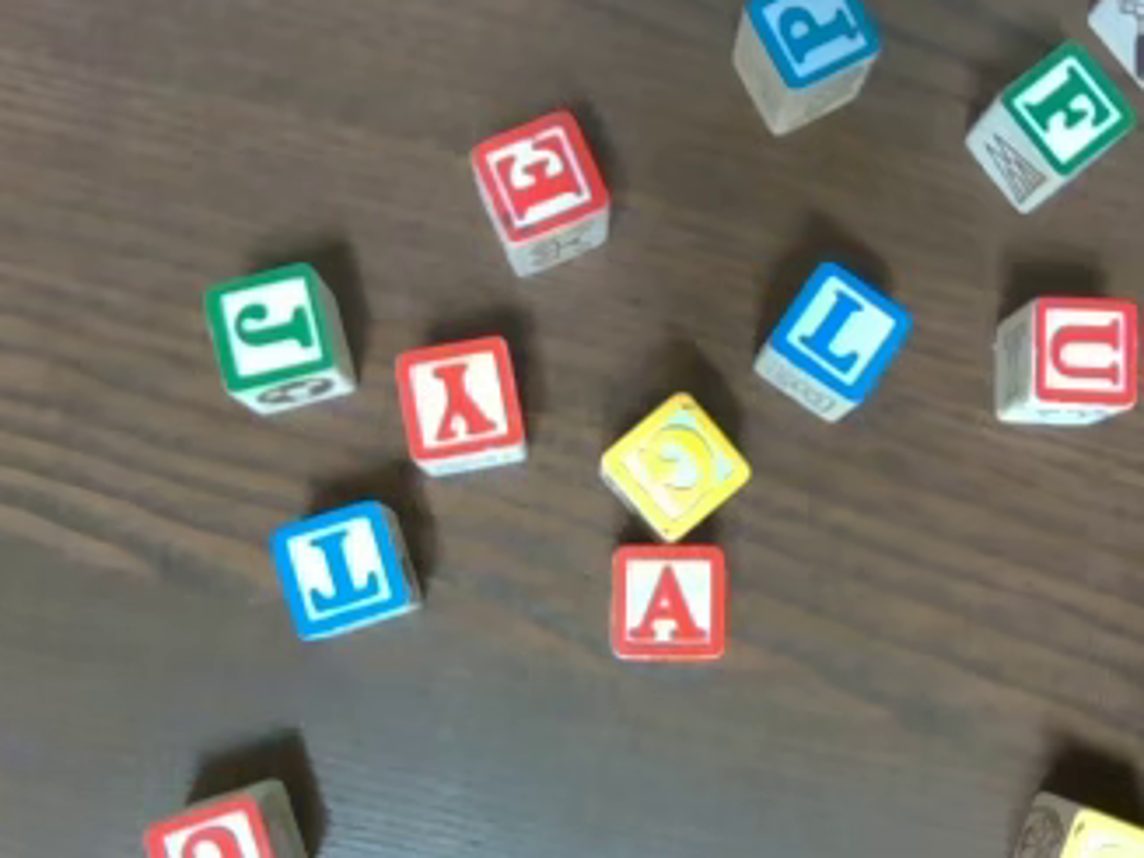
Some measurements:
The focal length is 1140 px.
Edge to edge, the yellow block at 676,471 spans 31 mm.
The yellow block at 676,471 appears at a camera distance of 306 mm.
